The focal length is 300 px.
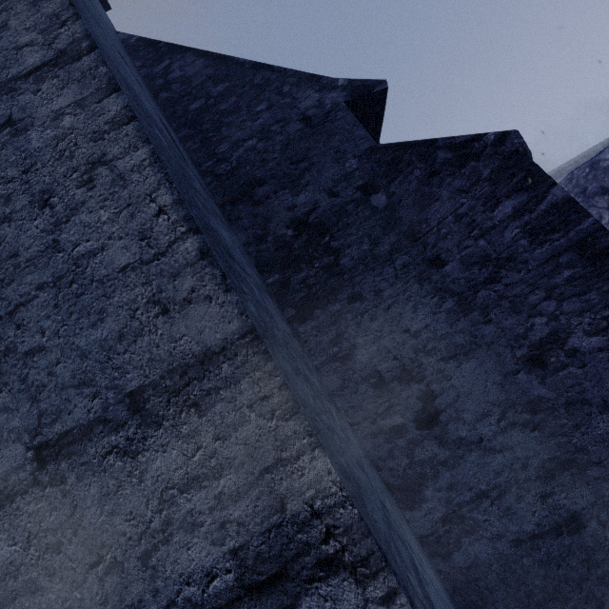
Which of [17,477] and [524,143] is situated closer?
[17,477]

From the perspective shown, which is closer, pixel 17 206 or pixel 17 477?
pixel 17 477

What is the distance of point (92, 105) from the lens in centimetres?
195

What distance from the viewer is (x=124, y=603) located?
4.20ft

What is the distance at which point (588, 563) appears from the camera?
302 centimetres

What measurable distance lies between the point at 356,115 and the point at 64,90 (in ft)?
13.6

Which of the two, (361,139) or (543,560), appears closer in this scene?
(543,560)

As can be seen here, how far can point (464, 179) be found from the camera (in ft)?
11.4

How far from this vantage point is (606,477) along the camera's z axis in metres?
3.08

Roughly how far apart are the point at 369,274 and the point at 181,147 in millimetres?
3132

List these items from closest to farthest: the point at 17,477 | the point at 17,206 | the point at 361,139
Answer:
the point at 17,477
the point at 17,206
the point at 361,139

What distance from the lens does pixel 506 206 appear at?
3.30 metres

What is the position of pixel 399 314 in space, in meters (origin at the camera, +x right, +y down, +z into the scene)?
(1.18, 0.12, 3.81)

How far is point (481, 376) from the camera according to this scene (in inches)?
139

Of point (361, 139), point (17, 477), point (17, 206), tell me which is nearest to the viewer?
point (17, 477)

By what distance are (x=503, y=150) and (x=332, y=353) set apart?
2.90m

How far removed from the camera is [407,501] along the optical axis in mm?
3350

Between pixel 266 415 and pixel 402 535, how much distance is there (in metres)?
1.65

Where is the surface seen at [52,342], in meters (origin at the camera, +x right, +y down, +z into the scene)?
(-1.32, 0.20, 1.60)

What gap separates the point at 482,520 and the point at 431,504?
0.52 meters

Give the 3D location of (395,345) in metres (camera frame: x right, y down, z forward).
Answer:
(1.11, 0.51, 3.73)

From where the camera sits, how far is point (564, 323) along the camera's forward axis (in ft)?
10.3

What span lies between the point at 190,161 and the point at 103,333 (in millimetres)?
3603
